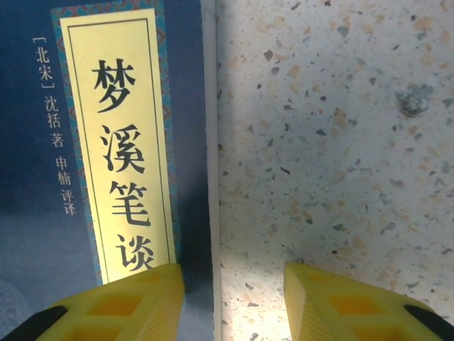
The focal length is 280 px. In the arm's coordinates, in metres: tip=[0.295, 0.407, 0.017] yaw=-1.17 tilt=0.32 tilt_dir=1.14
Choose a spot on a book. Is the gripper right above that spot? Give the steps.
Book: at (109, 131)
Going straight down, the gripper lands at: (234, 269)
Error right in the image: about -0.036 m
Error up in the image: about 0.049 m
Image right, in the arm's axes = (cos(yaw), sin(yaw)) = (cos(-1.17), sin(-1.17)) = (0.390, -0.921)
Image up, in the arm's axes = (-sin(yaw), cos(yaw)) = (0.921, 0.390)
Move = error right * image right + error up * image up = -0.036 * (0.390, -0.921) + 0.049 * (0.921, 0.390) = (0.031, 0.052) m
New position = tip + move = (0.295, 0.407) + (0.031, 0.052) = (0.326, 0.459) m
Distance to move = sqrt(0.031^2 + 0.052^2) = 0.061 m
Lined up (within 0.02 m)? 0.061 >= 0.02, so no
